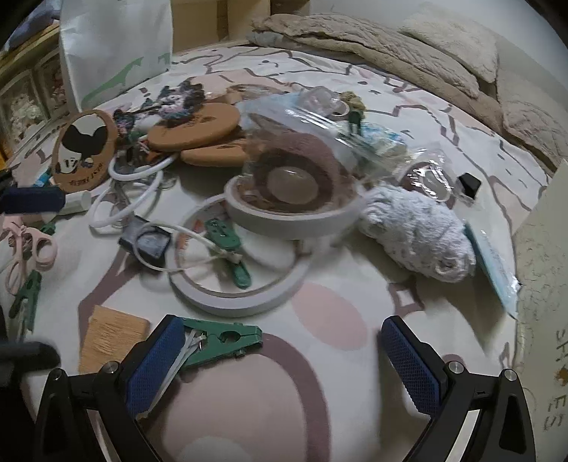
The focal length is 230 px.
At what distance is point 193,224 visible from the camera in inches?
5.89

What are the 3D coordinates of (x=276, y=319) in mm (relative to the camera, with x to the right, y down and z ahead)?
(-4, 45, 113)

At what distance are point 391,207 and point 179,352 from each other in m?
0.134

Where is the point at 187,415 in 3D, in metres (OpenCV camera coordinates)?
(-0.046, 0.086, 0.077)

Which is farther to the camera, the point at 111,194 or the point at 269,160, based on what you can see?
the point at 111,194

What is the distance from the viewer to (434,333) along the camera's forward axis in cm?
10.3

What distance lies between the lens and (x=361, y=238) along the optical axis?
148 mm

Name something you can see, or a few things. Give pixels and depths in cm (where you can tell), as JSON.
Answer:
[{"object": "white cable tie", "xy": [190, 345]}, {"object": "white tape roll", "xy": [293, 219], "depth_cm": 11.0}]

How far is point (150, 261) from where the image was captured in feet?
0.395

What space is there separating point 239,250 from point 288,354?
6.8cm

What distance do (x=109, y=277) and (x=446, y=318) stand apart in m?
0.219

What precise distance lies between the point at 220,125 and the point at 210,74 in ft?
1.189

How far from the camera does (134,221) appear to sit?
4.78 inches

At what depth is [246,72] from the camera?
41.0cm

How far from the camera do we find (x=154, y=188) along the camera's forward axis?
158 millimetres

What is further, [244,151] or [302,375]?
[244,151]

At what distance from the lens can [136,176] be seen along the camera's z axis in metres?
0.163

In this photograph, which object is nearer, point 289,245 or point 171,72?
point 289,245
